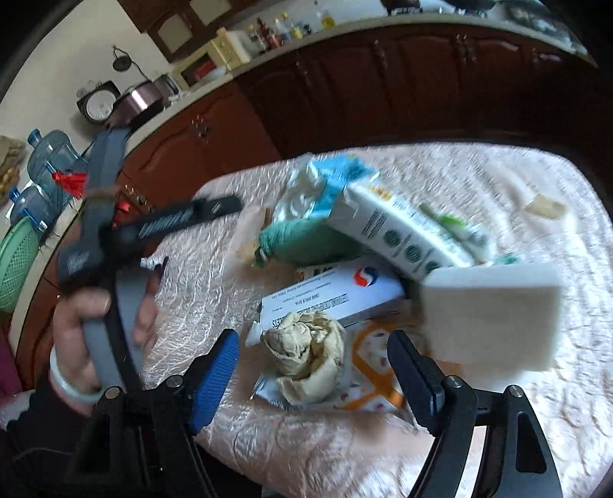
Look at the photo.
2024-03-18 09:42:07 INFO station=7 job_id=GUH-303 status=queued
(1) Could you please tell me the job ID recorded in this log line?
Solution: GUH-303
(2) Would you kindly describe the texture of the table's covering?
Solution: It is pale and shiny, with a raised, embossed-looking pattern all over.
(3) Find the distance between the white carton located at (405, 238) and the white block located at (494, 313).
Solution: ~6.9 cm.
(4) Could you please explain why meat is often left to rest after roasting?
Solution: Resting lets the juices settle back through the meat, so less is lost when it is carved.
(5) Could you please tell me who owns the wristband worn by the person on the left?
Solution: I'm sorry, but the photo can't show who owns the wristband.
(6) The white carton located at (405, 238) is how far from the camera?
Solution: ~13.4 cm.
(7) Identify whichever of the crumpled beige paper ball located at (306, 360) and the white medicine box located at (337, 299) lies farther from the camera.
Solution: The white medicine box.
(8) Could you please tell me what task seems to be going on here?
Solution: Someone seems to be using hand-held grippers to pick up or sort a pile of boxes and wrappers on a table.
